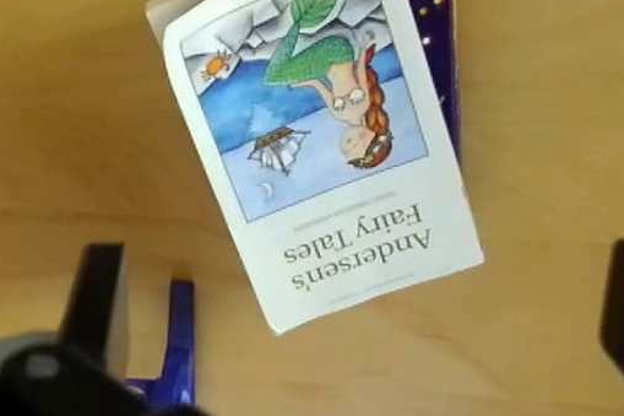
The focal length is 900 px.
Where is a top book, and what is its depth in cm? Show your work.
Pixel: (320, 127)
Opposite edges: (205, 169), (435, 88)
Apparent size = sqrt((435 - 205)^2 + (169 - 88)^2) = 244 px
Physical size: about 12.6 cm
Distance from the camera = focal length * physical size / apparent size = 900 * 12.6 / 244 = 46.5 cm
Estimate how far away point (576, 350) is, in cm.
57.9
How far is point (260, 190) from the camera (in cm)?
47.5
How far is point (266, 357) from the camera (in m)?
0.605
